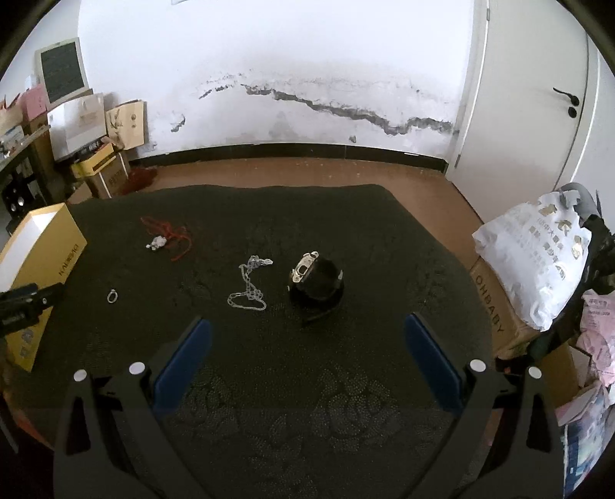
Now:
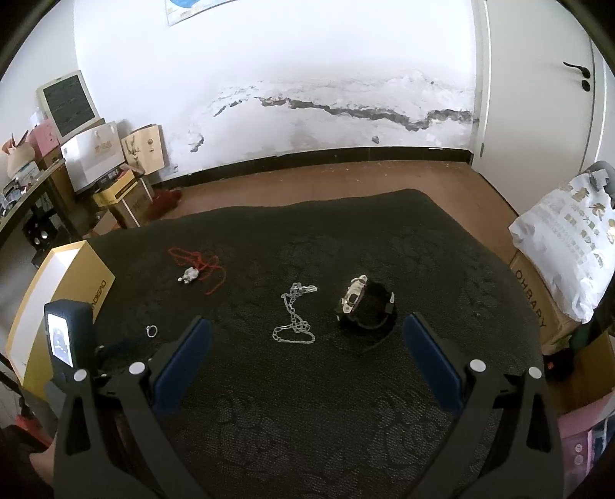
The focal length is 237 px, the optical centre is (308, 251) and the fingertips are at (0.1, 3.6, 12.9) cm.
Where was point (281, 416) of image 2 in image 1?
[231, 377]
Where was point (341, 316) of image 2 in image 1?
[292, 286]
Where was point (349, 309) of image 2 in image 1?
[298, 280]
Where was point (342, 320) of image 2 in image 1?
[292, 290]
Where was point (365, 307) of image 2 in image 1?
[316, 282]
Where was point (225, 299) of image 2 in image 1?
[190, 267]
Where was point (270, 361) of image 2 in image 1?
[224, 324]
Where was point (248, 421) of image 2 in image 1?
[199, 380]
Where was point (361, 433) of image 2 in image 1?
[305, 399]
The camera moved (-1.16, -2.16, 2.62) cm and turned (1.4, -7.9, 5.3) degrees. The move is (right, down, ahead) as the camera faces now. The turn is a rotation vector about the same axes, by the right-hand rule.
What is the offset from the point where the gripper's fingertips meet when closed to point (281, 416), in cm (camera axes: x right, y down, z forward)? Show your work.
Same point in image 1: (231, 377)
Lens distortion: too large to triangulate
Depth by eye ≈ 19.3 cm
Right of the camera ≈ -2.7 cm
Down from the camera ≈ 16.5 cm
From the fingertips = (right, down, depth) - fingertips = (-2.7, 16.5, 19.3) - (0.1, 3.6, 12.9) = (-2.8, 12.9, 6.4) cm
Between the fingers? no
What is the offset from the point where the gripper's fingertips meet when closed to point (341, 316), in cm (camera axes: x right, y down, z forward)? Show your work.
Same point in image 1: (292, 286)
Lens distortion: too large to triangulate
Depth by eye ≈ 23.6 cm
Right of the camera ≈ 3.4 cm
Down from the camera ≈ 6.7 cm
From the fingertips = (right, down, depth) - fingertips = (3.4, 6.7, 23.6) - (0.1, 3.6, 12.9) = (3.3, 3.1, 10.7) cm
Between the fingers? no
